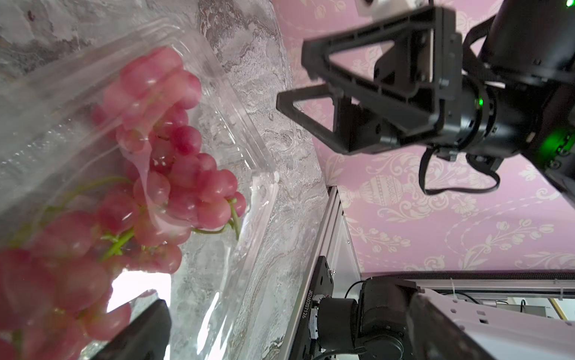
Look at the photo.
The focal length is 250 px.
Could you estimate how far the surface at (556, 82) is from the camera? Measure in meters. 0.169 meters
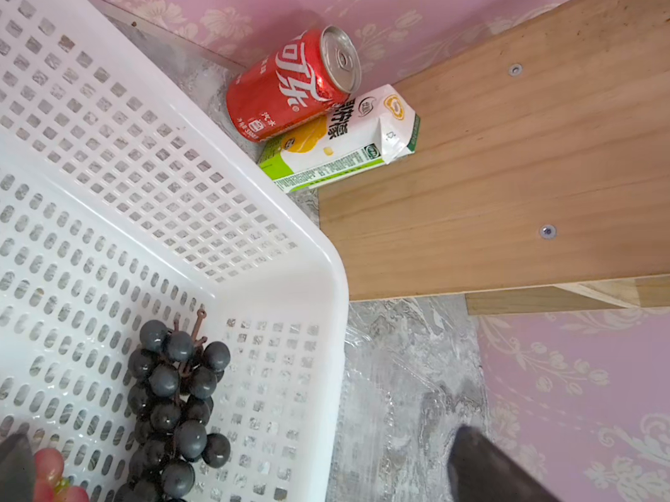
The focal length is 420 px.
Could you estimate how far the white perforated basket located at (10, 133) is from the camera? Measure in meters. 0.213 meters
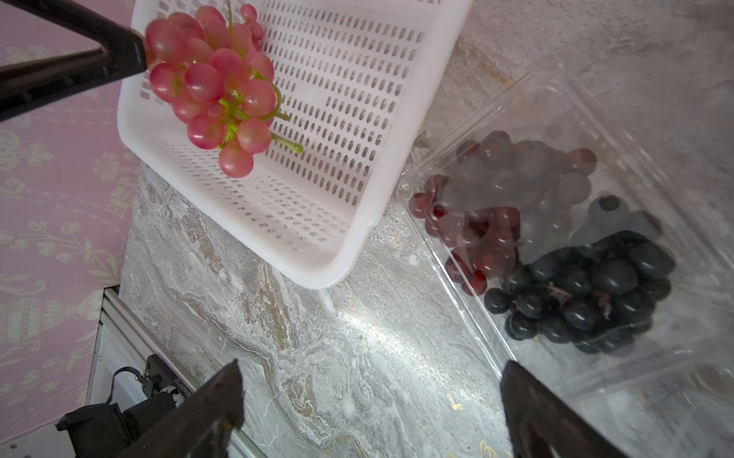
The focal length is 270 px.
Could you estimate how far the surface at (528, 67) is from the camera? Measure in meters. 0.218 meters
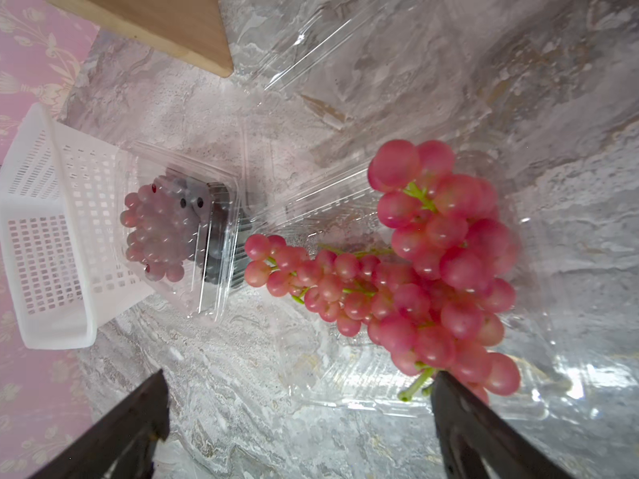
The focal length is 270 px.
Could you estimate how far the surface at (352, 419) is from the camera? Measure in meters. 0.250 meters
